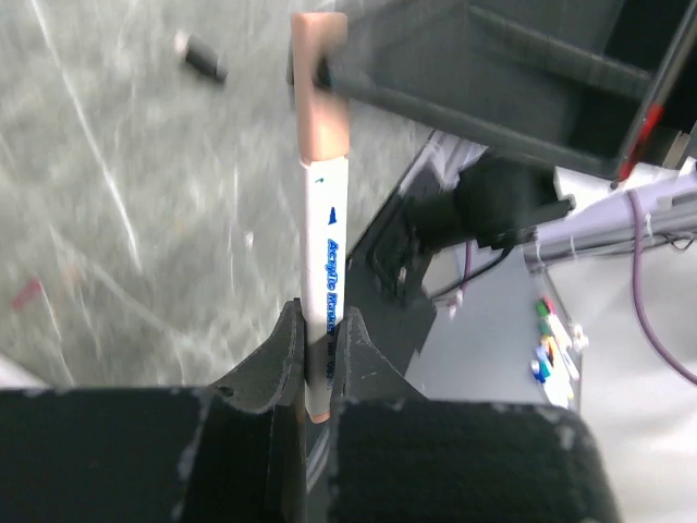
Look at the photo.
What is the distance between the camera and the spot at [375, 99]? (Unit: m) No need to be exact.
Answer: 0.09 m
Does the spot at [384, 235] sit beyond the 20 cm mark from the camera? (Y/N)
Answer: Y
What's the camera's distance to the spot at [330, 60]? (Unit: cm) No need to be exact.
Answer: 8 cm
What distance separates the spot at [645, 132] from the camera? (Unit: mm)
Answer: 108 mm
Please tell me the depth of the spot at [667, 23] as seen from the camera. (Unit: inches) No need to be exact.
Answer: 4 in
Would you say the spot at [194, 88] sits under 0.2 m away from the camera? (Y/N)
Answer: N
